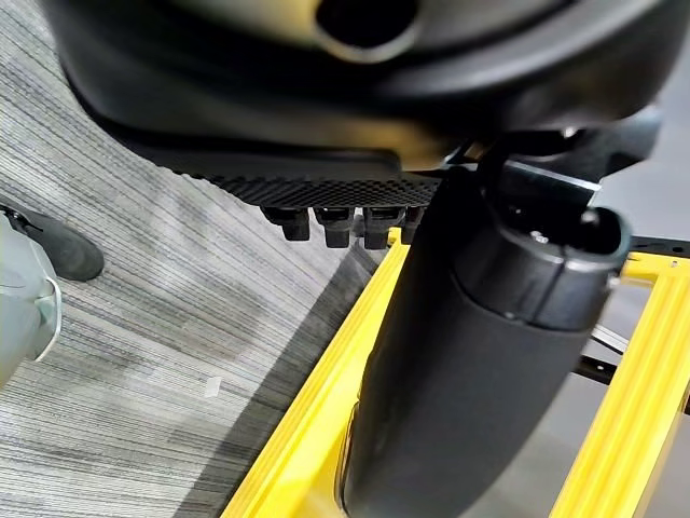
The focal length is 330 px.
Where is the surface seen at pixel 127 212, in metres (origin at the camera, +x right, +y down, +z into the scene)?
(-0.347, -0.094, 0.484)

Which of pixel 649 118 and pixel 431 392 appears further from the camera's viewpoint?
pixel 431 392

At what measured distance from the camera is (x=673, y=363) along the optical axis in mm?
329

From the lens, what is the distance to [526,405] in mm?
74

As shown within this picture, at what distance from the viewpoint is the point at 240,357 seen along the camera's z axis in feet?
2.122

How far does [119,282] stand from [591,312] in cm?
60.1

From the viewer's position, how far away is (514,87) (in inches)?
1.75

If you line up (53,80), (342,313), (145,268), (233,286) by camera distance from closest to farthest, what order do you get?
(53,80), (145,268), (233,286), (342,313)

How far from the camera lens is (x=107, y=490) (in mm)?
551

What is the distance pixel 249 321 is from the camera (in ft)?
2.102

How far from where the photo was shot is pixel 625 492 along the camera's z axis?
0.305 meters

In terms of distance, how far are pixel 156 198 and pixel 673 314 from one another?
0.683 metres

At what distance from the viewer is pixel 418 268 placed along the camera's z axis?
7.5 centimetres

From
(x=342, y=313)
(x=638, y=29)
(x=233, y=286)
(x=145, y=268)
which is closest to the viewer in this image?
(x=638, y=29)

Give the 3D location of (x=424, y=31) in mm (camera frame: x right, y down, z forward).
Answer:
(8, -29, 39)

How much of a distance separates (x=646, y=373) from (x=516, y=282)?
39.8 cm

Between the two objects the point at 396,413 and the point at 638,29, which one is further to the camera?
the point at 396,413

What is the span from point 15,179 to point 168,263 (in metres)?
0.206

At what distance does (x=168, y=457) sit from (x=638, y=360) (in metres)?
0.741

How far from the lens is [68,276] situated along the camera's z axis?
45.8cm

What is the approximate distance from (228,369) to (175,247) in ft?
0.838

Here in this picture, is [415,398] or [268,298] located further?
[268,298]

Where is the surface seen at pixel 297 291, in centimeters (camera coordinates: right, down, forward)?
(-13.6, 3.6, 69.0)
